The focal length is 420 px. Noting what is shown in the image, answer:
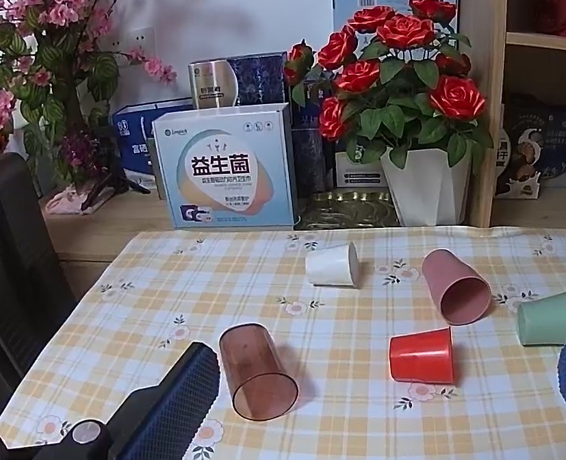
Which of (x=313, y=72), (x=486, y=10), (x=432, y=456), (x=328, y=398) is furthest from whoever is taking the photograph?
(x=313, y=72)

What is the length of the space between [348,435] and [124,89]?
1.069 meters

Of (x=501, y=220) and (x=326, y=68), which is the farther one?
(x=501, y=220)

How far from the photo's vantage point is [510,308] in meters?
0.508

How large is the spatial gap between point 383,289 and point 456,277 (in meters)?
0.134

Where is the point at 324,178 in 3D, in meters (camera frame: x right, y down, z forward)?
(0.092, -0.117, 0.950)

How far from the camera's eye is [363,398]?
427mm

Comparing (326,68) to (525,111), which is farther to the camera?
(525,111)

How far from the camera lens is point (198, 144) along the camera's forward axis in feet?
2.652

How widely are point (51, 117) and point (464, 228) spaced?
1034 mm

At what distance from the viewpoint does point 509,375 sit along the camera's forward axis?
0.410 m

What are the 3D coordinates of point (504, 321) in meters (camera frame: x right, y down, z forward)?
(0.286, 0.124, 0.491)

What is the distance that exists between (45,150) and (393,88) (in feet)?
3.159

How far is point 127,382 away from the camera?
48.7cm

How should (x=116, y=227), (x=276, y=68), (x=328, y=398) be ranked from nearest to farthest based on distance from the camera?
(x=328, y=398)
(x=276, y=68)
(x=116, y=227)

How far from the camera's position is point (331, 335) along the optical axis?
0.523 m

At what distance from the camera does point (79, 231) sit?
96.9 centimetres

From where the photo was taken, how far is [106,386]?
0.484m

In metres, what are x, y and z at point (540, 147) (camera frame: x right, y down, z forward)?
(0.545, -0.181, 0.772)

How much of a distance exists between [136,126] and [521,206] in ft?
3.160

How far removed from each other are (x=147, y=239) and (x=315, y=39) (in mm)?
590

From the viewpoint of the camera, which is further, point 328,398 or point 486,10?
point 486,10

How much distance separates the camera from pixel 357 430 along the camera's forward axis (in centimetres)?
39.2
